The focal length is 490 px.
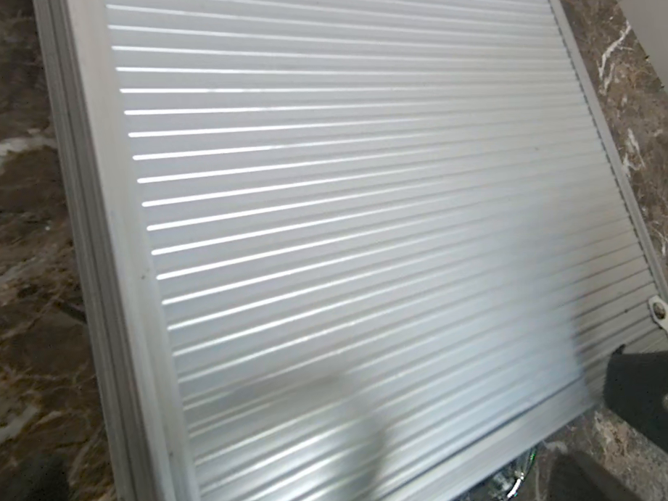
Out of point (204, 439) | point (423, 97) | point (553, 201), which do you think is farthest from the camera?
point (553, 201)

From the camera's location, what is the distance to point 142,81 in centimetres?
10.6

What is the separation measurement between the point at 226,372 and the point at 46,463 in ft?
0.12

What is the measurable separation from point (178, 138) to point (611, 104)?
0.35 metres

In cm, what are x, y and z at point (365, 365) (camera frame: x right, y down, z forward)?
(0.7, 2.6, 12.3)

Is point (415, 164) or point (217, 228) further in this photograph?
point (415, 164)

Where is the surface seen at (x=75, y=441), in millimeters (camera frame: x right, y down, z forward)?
(-74, 51, 140)

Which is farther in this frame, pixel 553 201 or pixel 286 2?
pixel 553 201

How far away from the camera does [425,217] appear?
0.472 ft

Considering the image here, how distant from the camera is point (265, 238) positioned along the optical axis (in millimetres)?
114

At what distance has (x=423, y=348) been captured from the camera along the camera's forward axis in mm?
134

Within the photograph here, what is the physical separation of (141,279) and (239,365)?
2.7 cm

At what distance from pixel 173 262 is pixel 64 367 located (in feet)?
0.22

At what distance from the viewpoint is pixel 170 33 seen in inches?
4.40

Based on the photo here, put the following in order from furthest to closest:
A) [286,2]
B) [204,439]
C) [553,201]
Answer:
[553,201] → [286,2] → [204,439]

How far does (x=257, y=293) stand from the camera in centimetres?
11.0

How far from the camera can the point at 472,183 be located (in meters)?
0.16

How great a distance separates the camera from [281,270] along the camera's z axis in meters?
0.12

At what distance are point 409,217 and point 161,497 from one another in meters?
0.09

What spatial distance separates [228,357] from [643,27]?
0.53 m

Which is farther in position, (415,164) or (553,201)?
(553,201)

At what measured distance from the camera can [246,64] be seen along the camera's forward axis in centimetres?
12.1

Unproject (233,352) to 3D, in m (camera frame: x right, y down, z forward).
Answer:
(-0.022, 0.020, 0.105)
